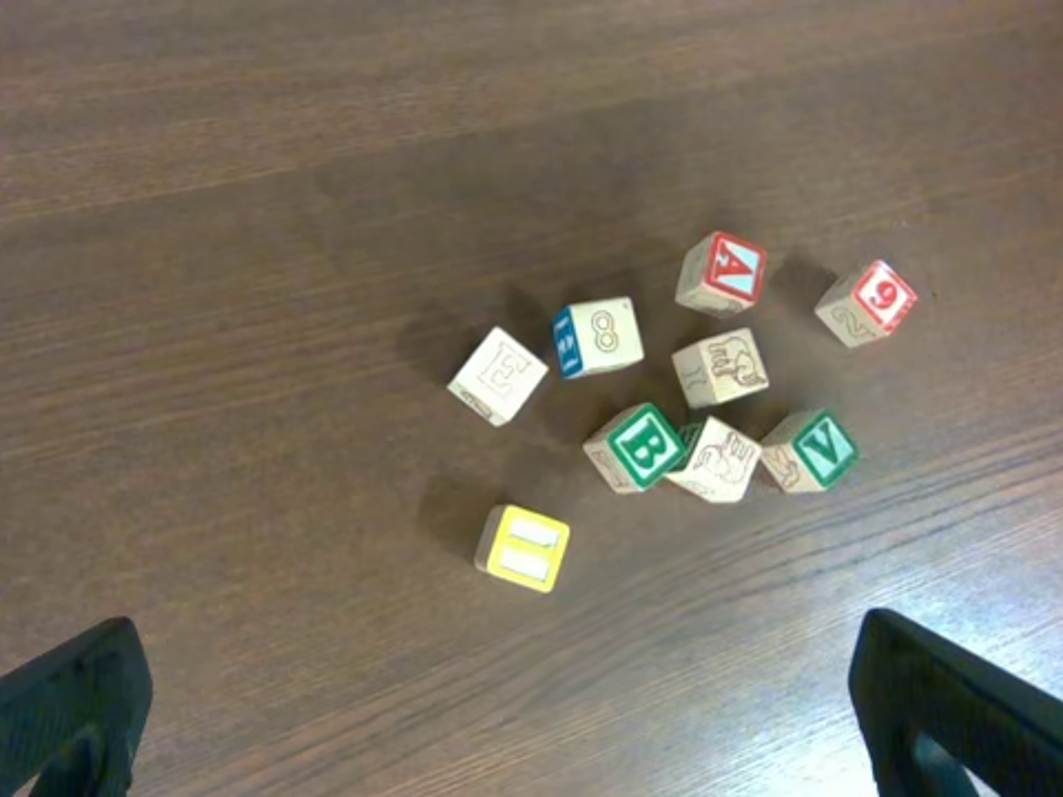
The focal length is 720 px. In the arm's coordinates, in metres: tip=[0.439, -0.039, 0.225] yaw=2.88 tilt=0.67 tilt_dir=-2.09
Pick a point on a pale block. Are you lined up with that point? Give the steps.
Pale block: at (494, 384)
Where the gripper would land if lowered straight down: (395, 571)
Error right in the picture: about 0.038 m
Error up in the picture: about 0.082 m
Picture right, in the arm's axes = (cos(yaw), sin(yaw)) = (cos(2.88), sin(2.88)) = (-0.966, 0.259)
Picture up, in the arm's axes = (-sin(yaw), cos(yaw)) = (-0.259, -0.966)
Move = error right * picture right + error up * picture up = 0.038 * (-0.966, 0.259) + 0.082 * (-0.259, -0.966) = (-0.058, -0.069) m
Goal = tip + move = (0.439, -0.039) + (-0.058, -0.069) = (0.381, -0.108) m
Distance to move = sqrt((-0.058)^2 + (-0.069)^2) = 0.090 m
Lined up (within 0.02 m)? 0.090 >= 0.02, so no
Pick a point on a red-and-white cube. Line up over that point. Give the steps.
Red-and-white cube: at (864, 306)
Where the gripper would land if lowered straight down: (395, 571)
Error right in the picture: about 0.231 m
Error up in the picture: about 0.134 m
Picture right, in the arm's axes = (cos(yaw), sin(yaw)) = (cos(2.88), sin(2.88)) = (-0.966, 0.259)
Picture up, in the arm's axes = (-sin(yaw), cos(yaw)) = (-0.259, -0.966)
Move = error right * picture right + error up * picture up = 0.231 * (-0.966, 0.259) + 0.134 * (-0.259, -0.966) = (-0.258, -0.070) m
Goal = tip + move = (0.439, -0.039) + (-0.258, -0.070) = (0.181, -0.109) m
Distance to move = sqrt((-0.258)^2 + (-0.070)^2) = 0.267 m
Lined up before the move (within 0.02 m)? 0.267 >= 0.02, so no
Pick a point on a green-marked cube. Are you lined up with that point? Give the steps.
Green-marked cube: at (632, 450)
Where the gripper would land if lowered straight down: (395, 571)
Error right in the picture: about 0.101 m
Error up in the picture: about 0.055 m
Picture right, in the arm's axes = (cos(yaw), sin(yaw)) = (cos(2.88), sin(2.88)) = (-0.966, 0.259)
Picture up, in the arm's axes = (-sin(yaw), cos(yaw)) = (-0.259, -0.966)
Move = error right * picture right + error up * picture up = 0.101 * (-0.966, 0.259) + 0.055 * (-0.259, -0.966) = (-0.112, -0.027) m
Goal = tip + move = (0.439, -0.039) + (-0.112, -0.027) = (0.327, -0.066) m
Distance to move = sqrt((-0.112)^2 + (-0.027)^2) = 0.115 m
Lined up (within 0.02 m)? 0.115 >= 0.02, so no
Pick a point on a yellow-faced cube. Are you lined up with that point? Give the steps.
Yellow-faced cube: at (519, 554)
Where the gripper would land if lowered straight down: (395, 571)
Error right in the picture: about 0.050 m
Error up in the picture: about 0.008 m
Picture right, in the arm's axes = (cos(yaw), sin(yaw)) = (cos(2.88), sin(2.88)) = (-0.966, 0.259)
Picture up, in the arm's axes = (-sin(yaw), cos(yaw)) = (-0.259, -0.966)
Move = error right * picture right + error up * picture up = 0.050 * (-0.966, 0.259) + 0.008 * (-0.259, -0.966) = (-0.050, 0.005) m
Goal = tip + move = (0.439, -0.039) + (-0.050, 0.005) = (0.389, -0.034) m
Distance to move = sqrt((-0.050)^2 + 0.005^2) = 0.050 m
Lined up (within 0.02 m)? 0.050 >= 0.02, so no
